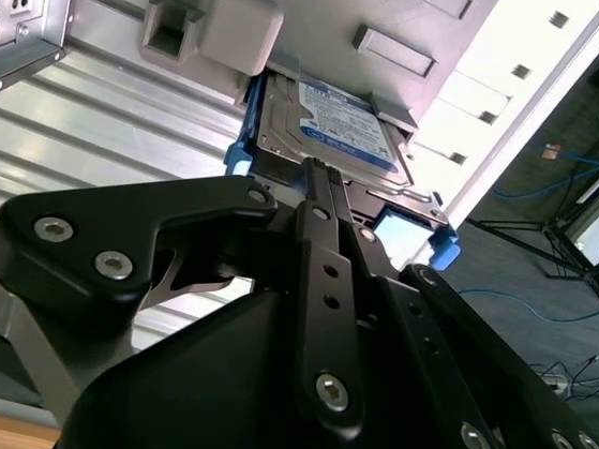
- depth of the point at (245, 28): 16.4 cm.
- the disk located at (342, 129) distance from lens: 24.2 cm.
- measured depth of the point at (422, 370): 7.7 cm.
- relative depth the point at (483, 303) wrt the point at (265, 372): 151.9 cm.
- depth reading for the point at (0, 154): 35.0 cm.
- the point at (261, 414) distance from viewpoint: 6.4 cm.
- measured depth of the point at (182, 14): 27.6 cm.
